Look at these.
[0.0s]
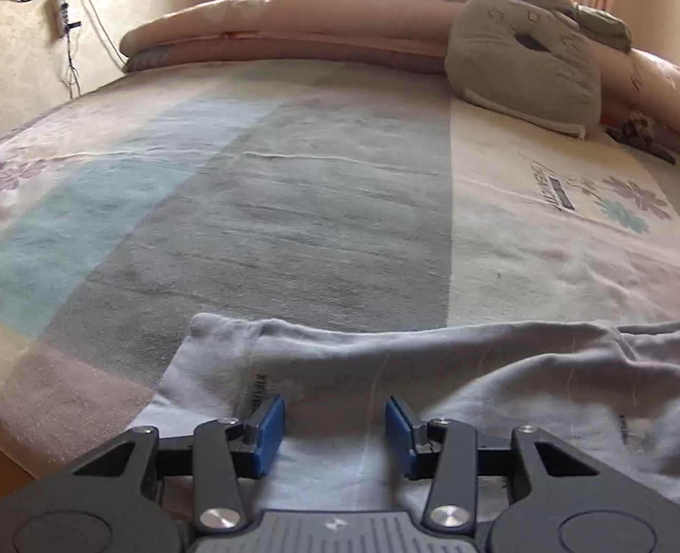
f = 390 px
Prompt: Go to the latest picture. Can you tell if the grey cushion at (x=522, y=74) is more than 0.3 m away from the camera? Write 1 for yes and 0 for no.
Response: 1

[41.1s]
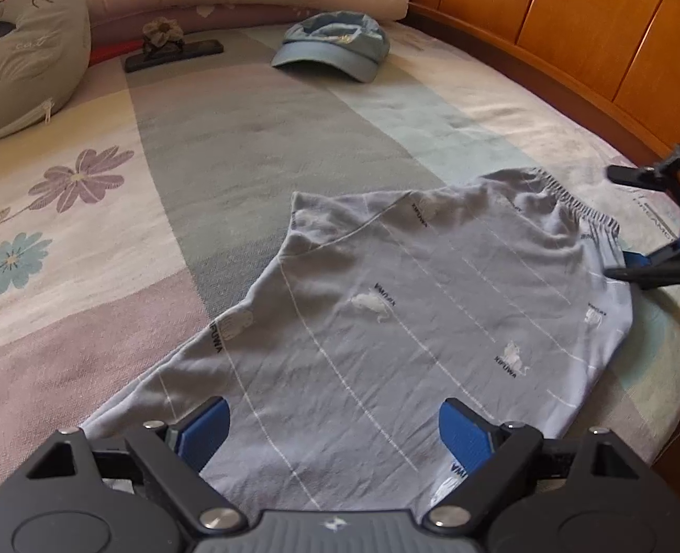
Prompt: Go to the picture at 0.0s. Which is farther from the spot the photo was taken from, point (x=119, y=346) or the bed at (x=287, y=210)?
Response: the bed at (x=287, y=210)

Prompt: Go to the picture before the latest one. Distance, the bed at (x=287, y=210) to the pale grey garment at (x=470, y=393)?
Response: 0.193 m

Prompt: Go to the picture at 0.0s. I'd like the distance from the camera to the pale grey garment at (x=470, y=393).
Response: 0.162 m

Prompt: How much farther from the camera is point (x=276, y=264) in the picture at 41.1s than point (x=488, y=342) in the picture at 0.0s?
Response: 0.045 m

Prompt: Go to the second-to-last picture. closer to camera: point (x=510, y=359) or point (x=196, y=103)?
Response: point (x=510, y=359)

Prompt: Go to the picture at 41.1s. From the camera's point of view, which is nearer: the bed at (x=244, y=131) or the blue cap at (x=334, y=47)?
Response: the bed

